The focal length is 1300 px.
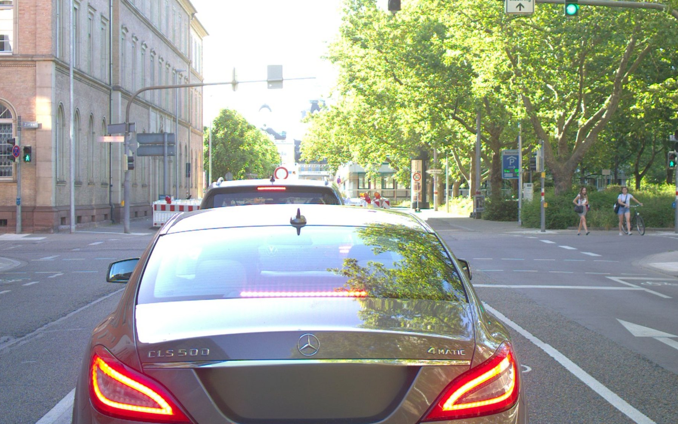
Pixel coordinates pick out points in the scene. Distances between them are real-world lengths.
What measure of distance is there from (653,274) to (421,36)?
42.8 meters

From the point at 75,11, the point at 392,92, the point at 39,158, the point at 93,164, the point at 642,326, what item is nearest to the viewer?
the point at 642,326

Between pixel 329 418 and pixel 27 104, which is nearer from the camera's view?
pixel 329 418

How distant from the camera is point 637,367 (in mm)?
11442

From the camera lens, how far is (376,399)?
4.57 meters

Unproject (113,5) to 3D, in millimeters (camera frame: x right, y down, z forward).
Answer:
(-9465, -8602, 54187)

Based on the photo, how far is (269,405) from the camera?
455 centimetres

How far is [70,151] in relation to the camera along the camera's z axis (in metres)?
45.8

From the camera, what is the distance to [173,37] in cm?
7172

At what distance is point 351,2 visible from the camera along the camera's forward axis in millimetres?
71007

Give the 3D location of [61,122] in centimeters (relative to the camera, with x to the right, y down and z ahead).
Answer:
(-949, -305, 4423)

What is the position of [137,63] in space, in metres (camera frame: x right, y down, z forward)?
(-9.23, -6.77, 59.40)

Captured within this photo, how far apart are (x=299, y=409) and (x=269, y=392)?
126 millimetres

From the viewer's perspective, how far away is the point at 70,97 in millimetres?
45514

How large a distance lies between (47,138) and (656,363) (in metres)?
35.1

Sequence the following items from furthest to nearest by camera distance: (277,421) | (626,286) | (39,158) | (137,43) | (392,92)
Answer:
(392,92) → (137,43) → (39,158) → (626,286) → (277,421)

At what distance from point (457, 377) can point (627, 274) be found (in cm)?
2056

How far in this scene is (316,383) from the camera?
457cm

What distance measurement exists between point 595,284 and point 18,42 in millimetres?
28889

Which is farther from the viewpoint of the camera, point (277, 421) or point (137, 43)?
point (137, 43)

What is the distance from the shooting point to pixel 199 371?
455 cm

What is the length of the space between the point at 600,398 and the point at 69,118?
37.7 meters

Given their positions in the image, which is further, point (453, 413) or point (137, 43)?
point (137, 43)
